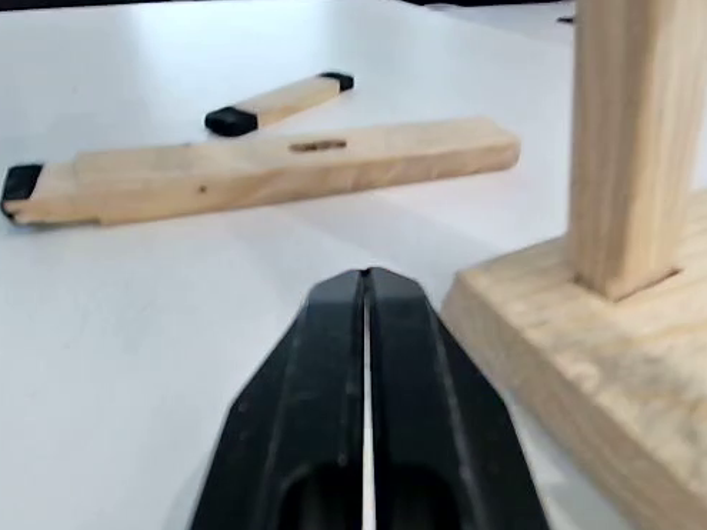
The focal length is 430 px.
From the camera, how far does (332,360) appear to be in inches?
2.66

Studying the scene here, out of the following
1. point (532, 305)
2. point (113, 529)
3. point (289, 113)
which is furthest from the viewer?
point (289, 113)

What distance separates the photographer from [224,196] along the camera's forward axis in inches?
7.92

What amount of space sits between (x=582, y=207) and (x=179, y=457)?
13.2 centimetres

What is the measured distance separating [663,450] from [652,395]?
0.049 feet

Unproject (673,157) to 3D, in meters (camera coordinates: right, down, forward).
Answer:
(0.086, -0.029, 0.118)

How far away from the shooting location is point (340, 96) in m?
0.342

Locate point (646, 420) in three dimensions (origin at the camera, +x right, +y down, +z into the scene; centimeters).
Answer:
(6.7, 3.6, 10.0)

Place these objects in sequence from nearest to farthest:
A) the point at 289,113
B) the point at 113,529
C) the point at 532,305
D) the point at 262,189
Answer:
the point at 113,529 → the point at 532,305 → the point at 262,189 → the point at 289,113

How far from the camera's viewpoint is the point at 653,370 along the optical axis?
111 millimetres

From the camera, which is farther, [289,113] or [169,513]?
[289,113]

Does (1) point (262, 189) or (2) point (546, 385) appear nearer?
(2) point (546, 385)

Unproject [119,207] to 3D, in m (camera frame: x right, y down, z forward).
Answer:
(-0.103, -0.025, 0.190)

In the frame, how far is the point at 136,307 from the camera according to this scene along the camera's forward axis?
14.9 centimetres

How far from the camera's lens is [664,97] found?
0.109 meters

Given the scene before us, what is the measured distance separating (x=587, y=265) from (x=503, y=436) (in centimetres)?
9.4

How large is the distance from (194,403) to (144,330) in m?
0.036

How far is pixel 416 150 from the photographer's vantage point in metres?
0.226

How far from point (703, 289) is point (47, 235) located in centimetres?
23.9

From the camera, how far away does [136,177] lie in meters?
0.192

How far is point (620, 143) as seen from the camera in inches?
4.53

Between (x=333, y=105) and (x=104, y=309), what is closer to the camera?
(x=104, y=309)
